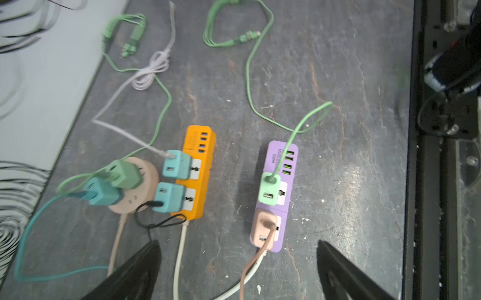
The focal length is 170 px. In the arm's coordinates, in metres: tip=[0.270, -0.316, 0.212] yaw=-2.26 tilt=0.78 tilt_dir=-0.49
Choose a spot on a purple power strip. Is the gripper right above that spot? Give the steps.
Purple power strip: pixel (279, 209)
Where the gripper would land: (258, 222)
Gap right in the picture ≈ 0.032 m
Gap up in the picture ≈ 0.016 m
Picture right, in the arm's axes = (cos(yaw), sin(yaw)) = (cos(-2.26), sin(-2.26)) = (-0.636, -0.772)
Picture up, in the arm's axes = (-sin(yaw), cos(yaw)) = (0.772, -0.636)
Move = gap right × picture right + gap up × picture up = 0.032 × (-0.636, -0.772) + 0.016 × (0.772, -0.636) = (-0.008, -0.035) m
New position = tip + move = (0.270, -0.316) + (-0.008, -0.035) = (0.262, -0.351) m
Distance to move = √((-0.008)² + (-0.035)²) = 0.036 m
Lined up (within 0.02 m)? 0.036 ≥ 0.02, so no
